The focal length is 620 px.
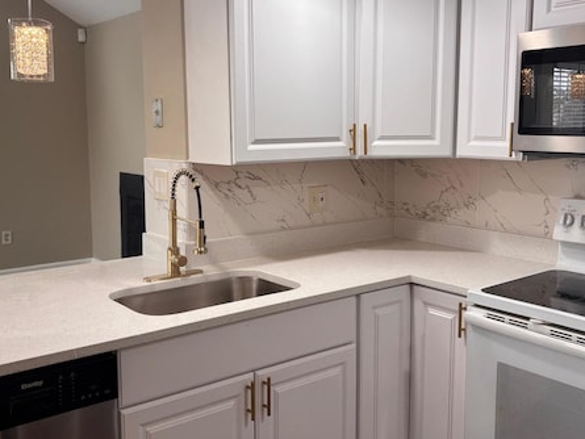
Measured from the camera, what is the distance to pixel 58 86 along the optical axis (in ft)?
19.8

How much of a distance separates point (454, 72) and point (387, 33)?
1.02 feet

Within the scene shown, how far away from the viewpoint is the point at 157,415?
174 centimetres

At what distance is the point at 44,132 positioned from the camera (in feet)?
19.7

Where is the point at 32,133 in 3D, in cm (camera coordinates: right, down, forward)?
(-254, -84, 593)

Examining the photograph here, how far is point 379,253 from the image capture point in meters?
2.73

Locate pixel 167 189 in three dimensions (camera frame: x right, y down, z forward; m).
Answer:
(-0.52, -0.12, 2.55)

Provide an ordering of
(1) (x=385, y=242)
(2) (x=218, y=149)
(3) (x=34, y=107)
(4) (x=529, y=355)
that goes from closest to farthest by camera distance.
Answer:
(4) (x=529, y=355)
(2) (x=218, y=149)
(1) (x=385, y=242)
(3) (x=34, y=107)

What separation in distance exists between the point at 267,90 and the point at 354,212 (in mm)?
941

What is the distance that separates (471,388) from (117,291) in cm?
124

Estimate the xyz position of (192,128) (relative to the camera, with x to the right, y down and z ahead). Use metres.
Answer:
(-0.39, -0.36, 2.41)

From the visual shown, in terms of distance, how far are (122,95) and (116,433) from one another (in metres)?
4.49

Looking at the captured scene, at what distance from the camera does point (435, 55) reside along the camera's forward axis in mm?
2462

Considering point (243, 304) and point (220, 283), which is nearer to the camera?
point (243, 304)

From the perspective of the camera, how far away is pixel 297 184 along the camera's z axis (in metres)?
2.77

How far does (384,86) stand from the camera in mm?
2498

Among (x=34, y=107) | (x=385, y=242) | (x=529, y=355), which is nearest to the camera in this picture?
(x=529, y=355)

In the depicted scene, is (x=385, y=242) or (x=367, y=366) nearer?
(x=367, y=366)

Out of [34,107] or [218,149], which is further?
[34,107]

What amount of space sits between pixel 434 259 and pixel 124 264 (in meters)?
1.28

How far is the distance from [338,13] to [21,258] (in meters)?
4.78

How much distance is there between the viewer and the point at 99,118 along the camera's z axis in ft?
20.0

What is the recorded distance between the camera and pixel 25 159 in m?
5.92
